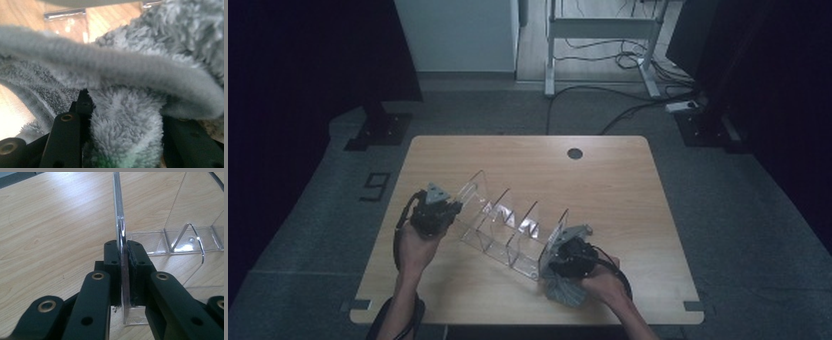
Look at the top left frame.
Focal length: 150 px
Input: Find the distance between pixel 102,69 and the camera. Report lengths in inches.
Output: That's 3 in.
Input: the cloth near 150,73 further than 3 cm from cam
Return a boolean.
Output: True
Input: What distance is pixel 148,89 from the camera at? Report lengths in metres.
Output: I'd say 0.07 m.
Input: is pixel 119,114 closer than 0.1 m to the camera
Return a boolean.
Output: True
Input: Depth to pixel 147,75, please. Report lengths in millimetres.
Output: Approximately 69 mm.
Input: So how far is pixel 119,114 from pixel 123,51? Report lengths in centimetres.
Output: My estimate is 3 cm.
